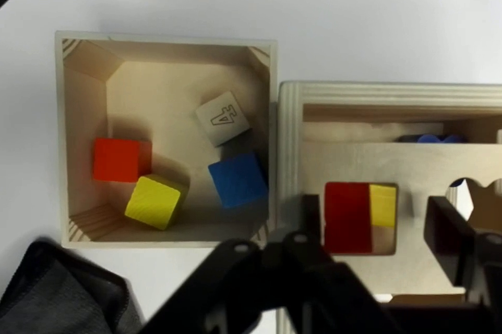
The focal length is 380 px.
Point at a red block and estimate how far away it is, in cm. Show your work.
Location: (123, 156)
Edges: (94, 158), (151, 162)
Size in pixels = sqrt((151 - 94)^2 + (162 - 158)^2) = 57 px
Real size: about 3.8 cm
Distance = focal length * real size / size in pixels = 380 * 3.8 / 57 = 25.3 cm
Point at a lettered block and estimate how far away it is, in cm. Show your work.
Location: (220, 117)
Edges: (211, 100), (232, 137)
Size in pixels = sqrt((232 - 211)^2 + (137 - 100)^2) = 43 px
Real size: about 3.1 cm
Distance = focal length * real size / size in pixels = 380 * 3.1 / 43 = 27.4 cm
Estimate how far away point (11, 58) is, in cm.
28.4
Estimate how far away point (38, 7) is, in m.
0.283
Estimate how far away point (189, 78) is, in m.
0.295
